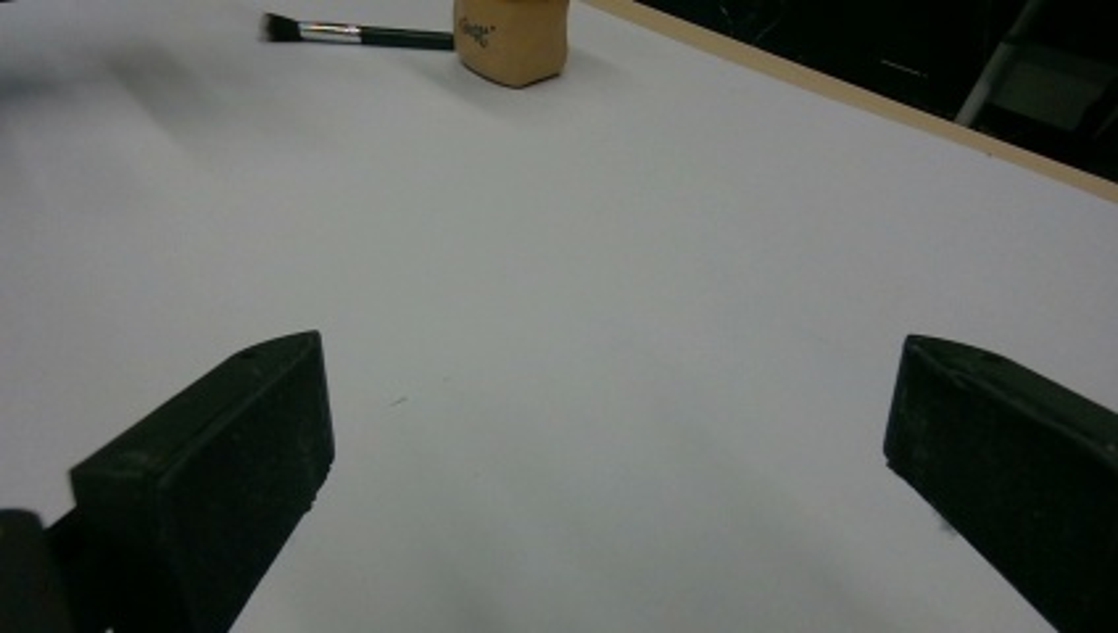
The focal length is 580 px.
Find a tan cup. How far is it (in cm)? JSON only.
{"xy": [510, 32], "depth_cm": 37.2}
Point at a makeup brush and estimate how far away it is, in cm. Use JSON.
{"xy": [280, 30], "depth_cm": 43.7}
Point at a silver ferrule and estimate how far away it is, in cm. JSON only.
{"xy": [320, 32], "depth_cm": 43.9}
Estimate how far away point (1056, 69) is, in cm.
123.7
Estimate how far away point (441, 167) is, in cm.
32.2
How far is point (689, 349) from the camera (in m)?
0.236
